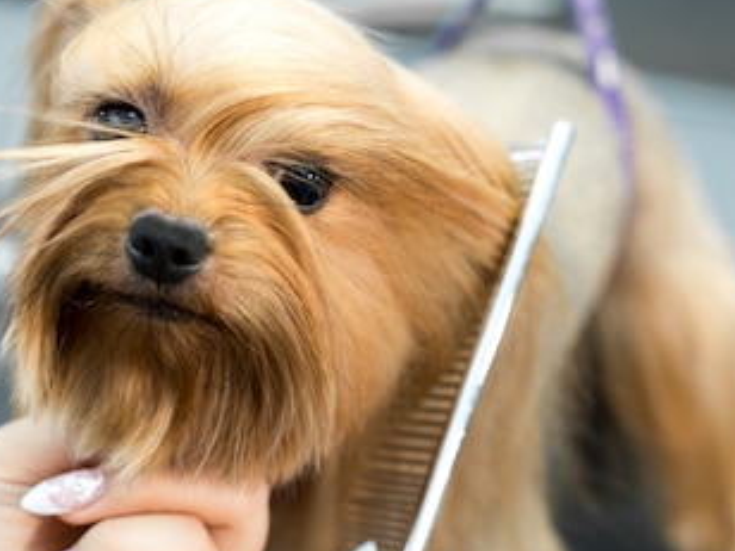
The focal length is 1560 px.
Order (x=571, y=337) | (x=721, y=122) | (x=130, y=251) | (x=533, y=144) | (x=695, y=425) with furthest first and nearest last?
(x=721, y=122) > (x=695, y=425) > (x=571, y=337) > (x=533, y=144) > (x=130, y=251)

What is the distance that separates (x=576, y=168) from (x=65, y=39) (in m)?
0.31

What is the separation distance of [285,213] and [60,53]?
5.8 inches

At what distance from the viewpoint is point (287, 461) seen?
61 cm

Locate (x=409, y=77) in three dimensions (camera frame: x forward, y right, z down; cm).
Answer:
(66, 2, -8)

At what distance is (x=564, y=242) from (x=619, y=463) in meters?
0.31

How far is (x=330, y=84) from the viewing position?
595 mm

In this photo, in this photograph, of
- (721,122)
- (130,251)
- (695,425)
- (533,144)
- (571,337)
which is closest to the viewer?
(130,251)

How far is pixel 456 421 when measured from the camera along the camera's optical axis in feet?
2.03

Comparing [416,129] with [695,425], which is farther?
[695,425]

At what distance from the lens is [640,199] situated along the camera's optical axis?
102 cm

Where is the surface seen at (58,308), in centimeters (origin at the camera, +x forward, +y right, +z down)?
(58, -12, 1)

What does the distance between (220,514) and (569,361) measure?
0.27 metres

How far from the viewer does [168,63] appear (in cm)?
59

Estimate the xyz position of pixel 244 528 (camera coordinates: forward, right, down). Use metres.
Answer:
(0.64, -0.05, 0.11)

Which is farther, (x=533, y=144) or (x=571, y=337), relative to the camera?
(x=571, y=337)

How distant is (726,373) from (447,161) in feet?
1.67

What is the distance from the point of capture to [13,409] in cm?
63

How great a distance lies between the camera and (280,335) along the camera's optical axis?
57 centimetres

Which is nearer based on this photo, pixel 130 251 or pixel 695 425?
pixel 130 251

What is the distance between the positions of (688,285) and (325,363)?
51 cm

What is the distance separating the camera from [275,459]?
61 cm

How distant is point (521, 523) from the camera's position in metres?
0.80
